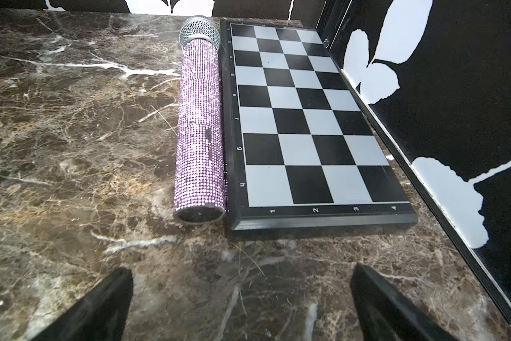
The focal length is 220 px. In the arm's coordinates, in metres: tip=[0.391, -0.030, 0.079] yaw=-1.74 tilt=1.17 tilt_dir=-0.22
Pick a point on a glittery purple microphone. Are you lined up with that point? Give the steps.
Glittery purple microphone: at (199, 176)
Where the gripper would land, going straight down: (227, 302)
Gap right in the image ≈ -0.025 m
Gap up in the image ≈ 0.065 m
Image right, in the arm's axes = (cos(yaw), sin(yaw)) = (cos(-1.74), sin(-1.74)) = (-0.168, -0.986)
Image up, in the arm's axes = (-sin(yaw), cos(yaw)) = (0.986, -0.168)
Move = gap right · image right + gap up · image up = -0.025 · (-0.168, -0.986) + 0.065 · (0.986, -0.168) = (0.068, 0.014) m
Goal = tip + move = (0.391, -0.030) + (0.068, 0.014) = (0.459, -0.016) m
Length of the move = √(0.068² + 0.014²) = 0.069 m
Lined up (within 0.02 m)? 0.069 ≥ 0.02, so no
